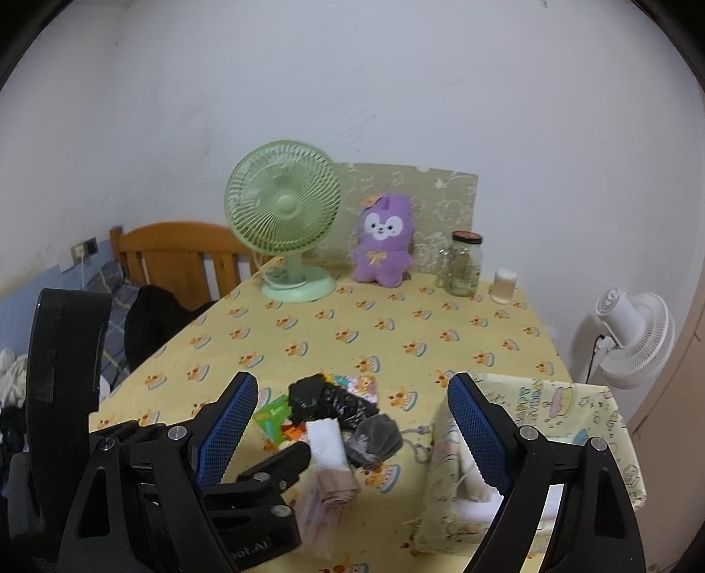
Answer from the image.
* **the surface at x=152, y=408 range from camera:** 27.6 centimeters
* **estimated depth of the surface at x=136, y=399:** 28.2 centimeters
* **deeper object, the storage box @ x=555, y=411 vs the surface at x=248, y=482:** The storage box @ x=555, y=411
* **depth to the surface at x=281, y=76:** 58.4 centimeters
* **the surface at x=374, y=353 depth (from camera):** 42.0 centimeters
* **the surface at x=514, y=258 or the surface at x=402, y=406 in front:** The surface at x=402, y=406
* **straight-line distance the storage box @ x=555, y=411 to the surface at x=152, y=408:** 49.9 centimeters
